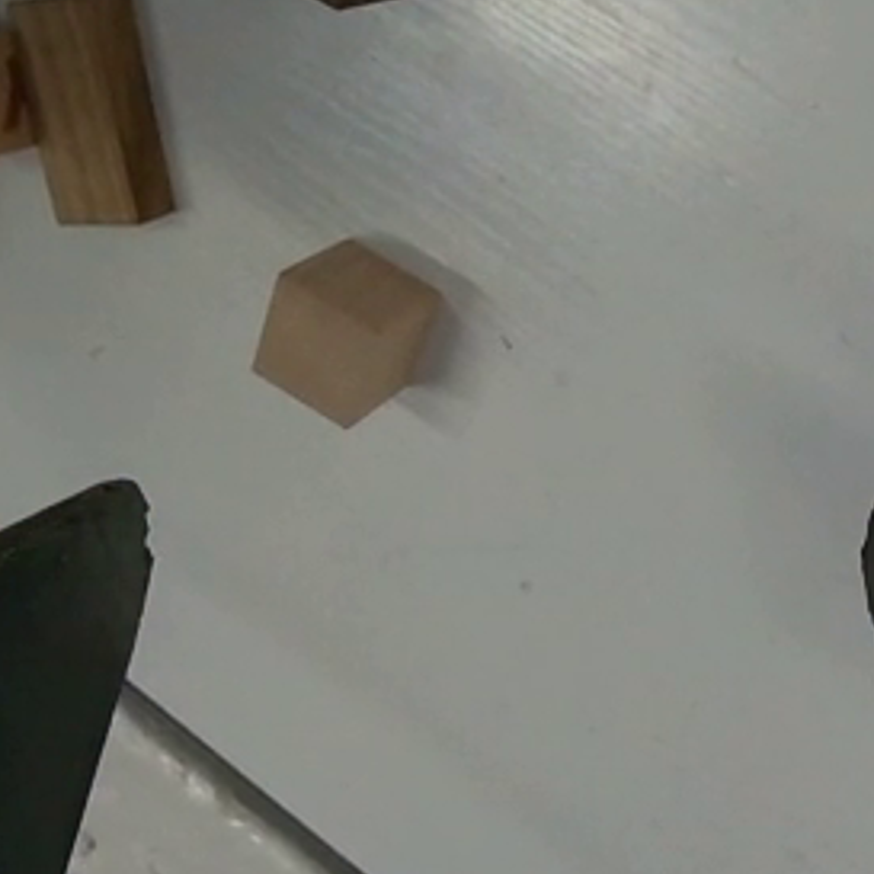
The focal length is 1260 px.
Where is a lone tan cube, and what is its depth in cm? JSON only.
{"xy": [344, 331], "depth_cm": 29.2}
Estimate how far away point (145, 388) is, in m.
0.37
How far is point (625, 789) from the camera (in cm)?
34.3
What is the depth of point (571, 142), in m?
0.28
